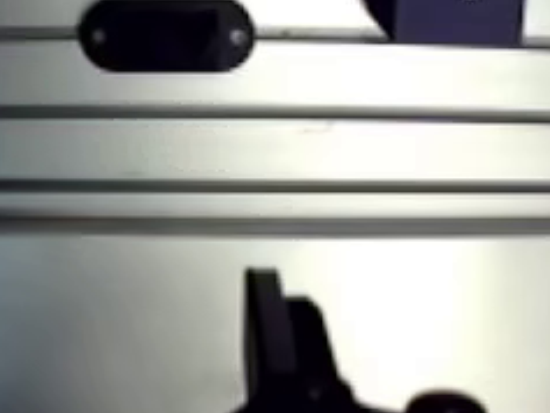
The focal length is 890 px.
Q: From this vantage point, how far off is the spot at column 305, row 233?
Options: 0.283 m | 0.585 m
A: 0.585 m
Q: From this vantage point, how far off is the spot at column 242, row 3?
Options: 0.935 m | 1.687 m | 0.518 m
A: 0.518 m
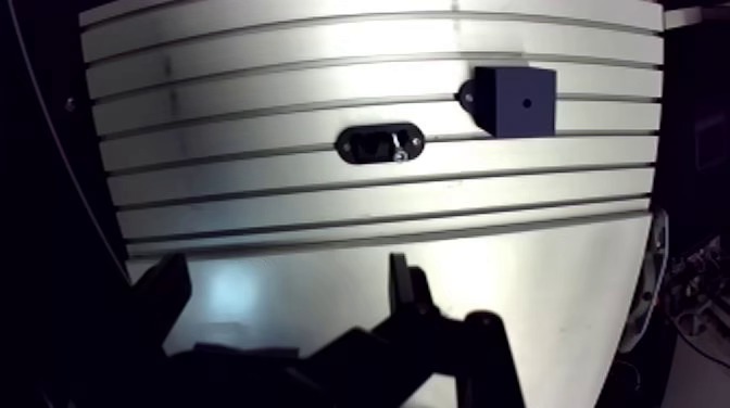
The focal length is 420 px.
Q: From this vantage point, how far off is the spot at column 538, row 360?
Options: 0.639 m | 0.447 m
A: 0.639 m
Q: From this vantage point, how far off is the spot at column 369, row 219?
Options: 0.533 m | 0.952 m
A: 0.533 m
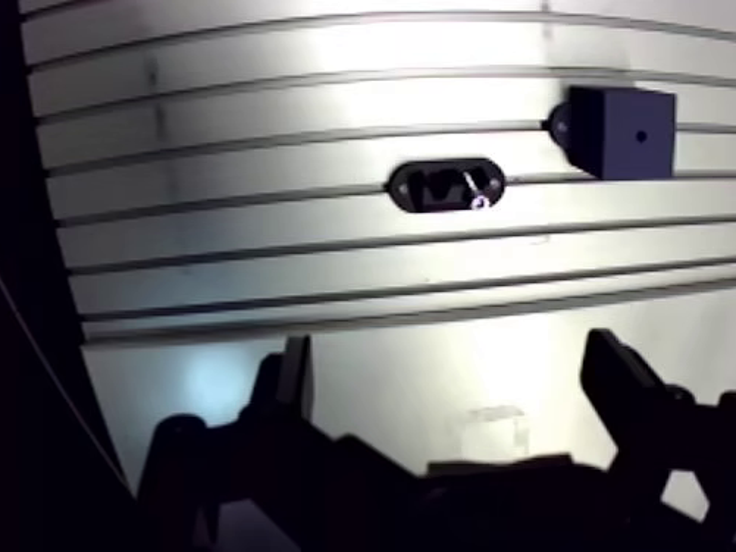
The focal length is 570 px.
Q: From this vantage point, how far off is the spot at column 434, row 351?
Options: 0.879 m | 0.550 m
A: 0.550 m
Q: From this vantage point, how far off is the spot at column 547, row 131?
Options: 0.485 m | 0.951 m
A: 0.485 m
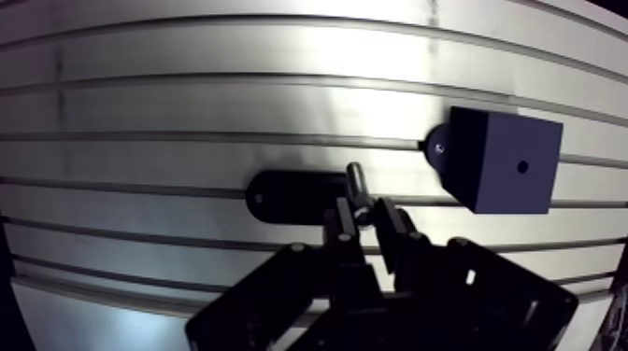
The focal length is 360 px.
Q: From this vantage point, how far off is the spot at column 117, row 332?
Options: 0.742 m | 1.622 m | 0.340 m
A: 0.340 m
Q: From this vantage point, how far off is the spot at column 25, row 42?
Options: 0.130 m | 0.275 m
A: 0.275 m
